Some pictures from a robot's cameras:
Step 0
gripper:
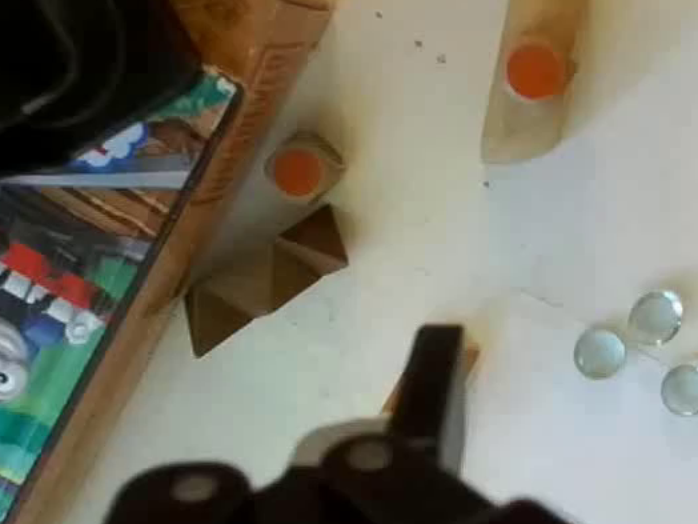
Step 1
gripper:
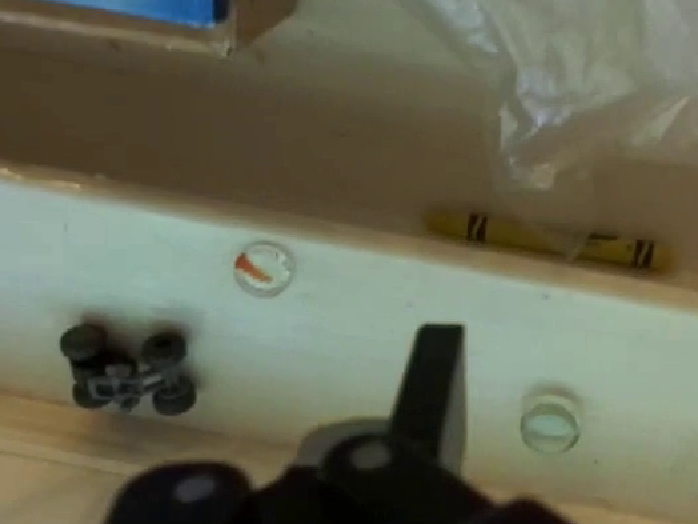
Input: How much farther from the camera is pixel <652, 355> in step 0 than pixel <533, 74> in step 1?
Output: 0.089 meters
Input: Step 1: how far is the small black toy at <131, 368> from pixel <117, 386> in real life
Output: 0.006 meters
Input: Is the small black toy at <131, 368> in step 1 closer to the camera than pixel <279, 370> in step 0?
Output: yes
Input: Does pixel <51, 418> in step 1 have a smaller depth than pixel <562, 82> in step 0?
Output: no
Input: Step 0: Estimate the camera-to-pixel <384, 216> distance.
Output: 0.346 meters
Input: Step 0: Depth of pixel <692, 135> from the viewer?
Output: 0.315 meters
